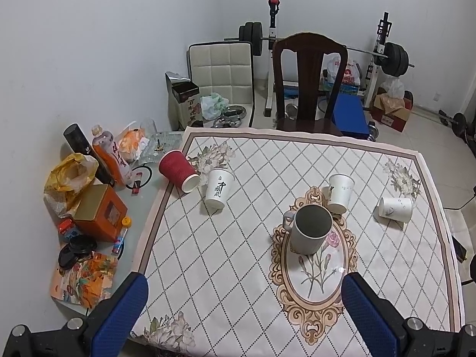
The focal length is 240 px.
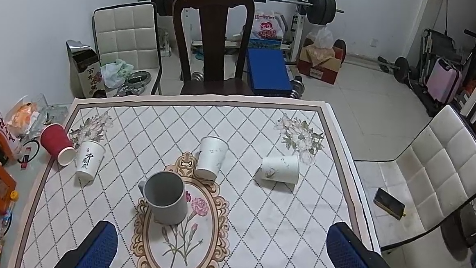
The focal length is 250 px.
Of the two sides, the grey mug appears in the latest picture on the left.
